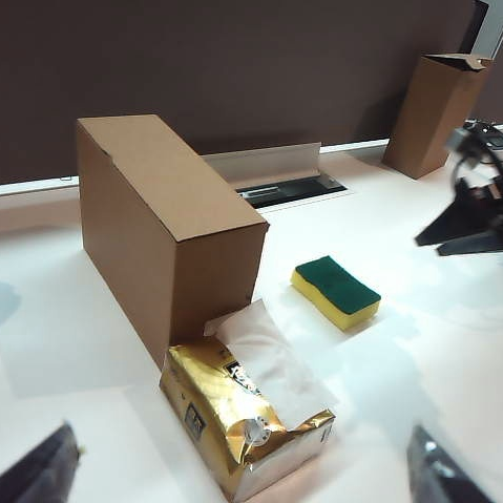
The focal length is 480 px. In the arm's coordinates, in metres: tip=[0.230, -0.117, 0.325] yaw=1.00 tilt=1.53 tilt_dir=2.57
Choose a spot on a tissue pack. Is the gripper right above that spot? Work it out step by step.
Tissue pack: pixel (237, 432)
Spot straight below the gripper: below the picture
Offset right in the picture ≈ 0.006 m
Offset up in the picture ≈ 0.189 m
Picture right, in the arm's axes = (cos(yaw), sin(yaw)) = (cos(1.00), sin(1.00)) = (0.540, 0.841)
Picture up, in the arm's axes = (-sin(yaw), cos(yaw)) = (-0.841, 0.540)
Move = offset right · picture right + offset up · picture up = 0.006 · (0.540, 0.841) + 0.189 · (-0.841, 0.540) = (-0.156, 0.107) m
New position = tip + move = (0.230, -0.117) + (-0.156, 0.107) = (0.074, -0.010) m
Length of the move = √((-0.156)² + 0.107²) = 0.189 m
Lined up (within 0.02 m)? 0.189 ≥ 0.02, so no
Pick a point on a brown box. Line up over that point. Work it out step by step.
Brown box: pixel (171, 239)
Spot straight below the gripper: below the picture
Offset right in the picture ≈ -0.068 m
Offset up in the picture ≈ 0.269 m
Picture right, in the arm's axes = (cos(yaw), sin(yaw)) = (cos(1.00), sin(1.00)) = (0.540, 0.841)
Picture up, in the arm's axes = (-sin(yaw), cos(yaw)) = (-0.841, 0.540)
Move = offset right · picture right + offset up · picture up = -0.068 · (0.540, 0.841) + 0.269 · (-0.841, 0.540) = (-0.263, 0.088) m
New position = tip + move = (0.230, -0.117) + (-0.263, 0.088) = (-0.033, -0.029) m
Length of the move = √((-0.263)² + 0.088²) = 0.277 m
Lined up to begin with (within 0.02 m)? 0.277 ≥ 0.02, so no
